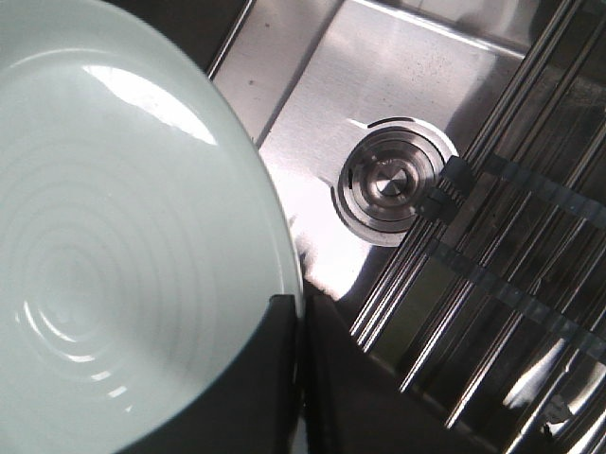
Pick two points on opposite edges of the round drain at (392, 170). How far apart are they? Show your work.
Physical size ≈ 13.6 cm
Edges: (354, 231), (423, 122)
Size in the image = √((423 − 354)² + (231 − 122)²) = 129 px
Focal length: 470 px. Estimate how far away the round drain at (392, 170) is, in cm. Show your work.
Depth = focal length × physical size / size in the image = 470 × 13.6 / 129 = 49.6 cm
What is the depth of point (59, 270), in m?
0.18
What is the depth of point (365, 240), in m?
0.50
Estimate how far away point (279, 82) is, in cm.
56.5
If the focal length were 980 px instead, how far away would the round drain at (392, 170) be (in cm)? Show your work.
Depth = focal length × physical size / size in the image = 980 × 13.6 / 129 = 103.3 cm
